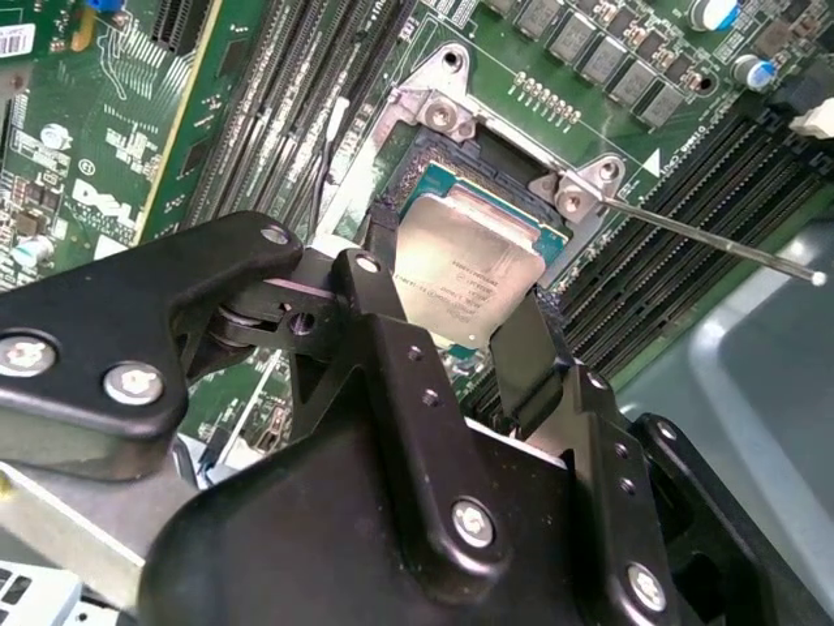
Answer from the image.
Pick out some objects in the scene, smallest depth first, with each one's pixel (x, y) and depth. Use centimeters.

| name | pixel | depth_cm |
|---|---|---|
| white plastic connector | [819, 123] | 12.5 |
| cylindrical capacitor | [755, 73] | 12.9 |
| green motherboard | [138, 121] | 15.5 |
| cylindrical capacitor | [54, 136] | 15.7 |
| cylindrical capacitor | [31, 252] | 17.4 |

